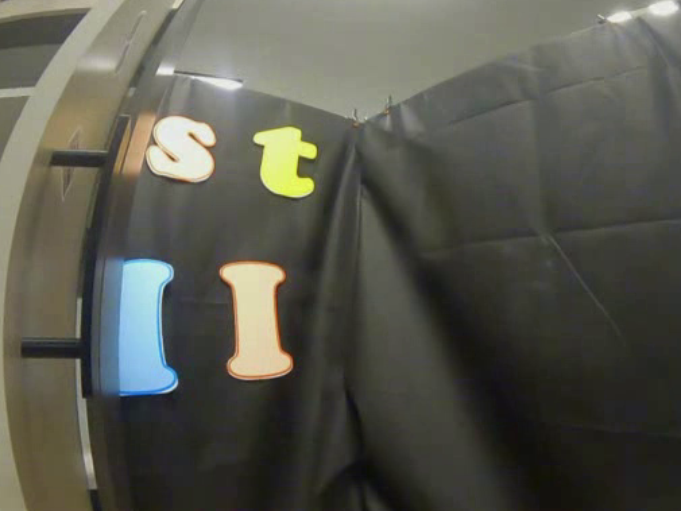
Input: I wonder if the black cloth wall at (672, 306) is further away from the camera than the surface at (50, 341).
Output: Yes
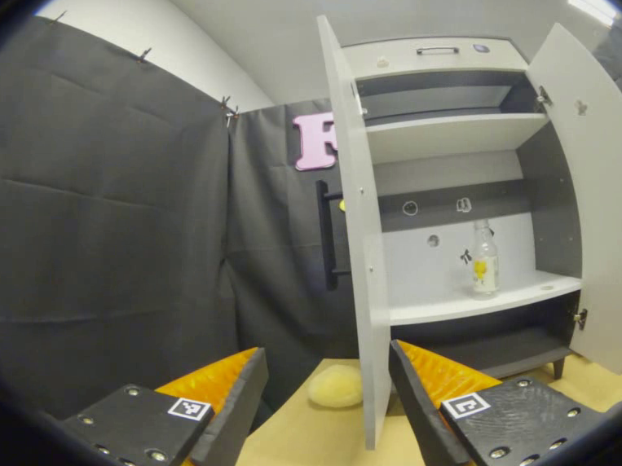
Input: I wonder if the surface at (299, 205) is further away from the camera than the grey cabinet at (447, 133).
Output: Yes
